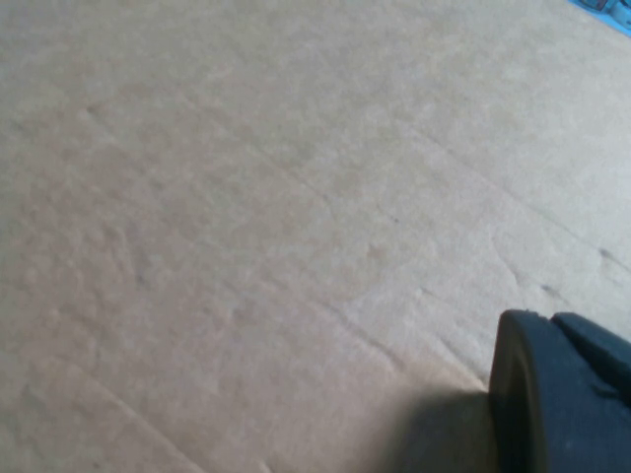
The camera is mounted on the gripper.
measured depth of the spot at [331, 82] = 21.2 centimeters.
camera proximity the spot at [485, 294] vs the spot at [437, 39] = The spot at [485, 294].
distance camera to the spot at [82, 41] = 18.7 centimeters.
